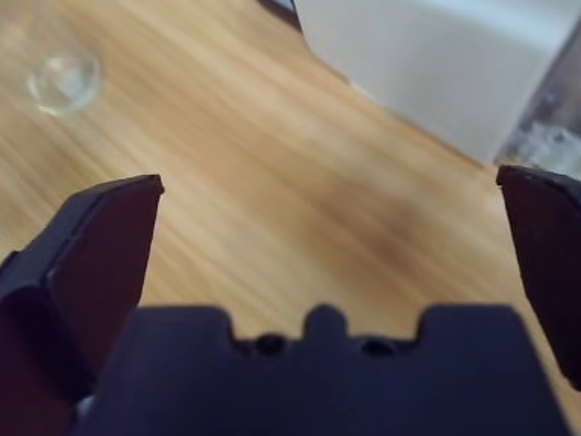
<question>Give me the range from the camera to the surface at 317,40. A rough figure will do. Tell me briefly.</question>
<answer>Maybe 337 millimetres.</answer>
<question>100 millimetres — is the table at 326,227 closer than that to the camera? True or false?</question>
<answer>false</answer>
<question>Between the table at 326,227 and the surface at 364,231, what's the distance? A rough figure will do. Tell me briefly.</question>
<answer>I'd say 28 millimetres.</answer>
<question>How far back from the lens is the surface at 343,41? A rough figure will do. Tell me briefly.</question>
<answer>Its depth is about 308 millimetres.</answer>
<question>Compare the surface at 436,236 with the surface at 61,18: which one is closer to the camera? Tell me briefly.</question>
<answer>The surface at 436,236 is closer to the camera.</answer>
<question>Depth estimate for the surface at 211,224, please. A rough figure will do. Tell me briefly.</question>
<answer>It's 350 millimetres away.</answer>
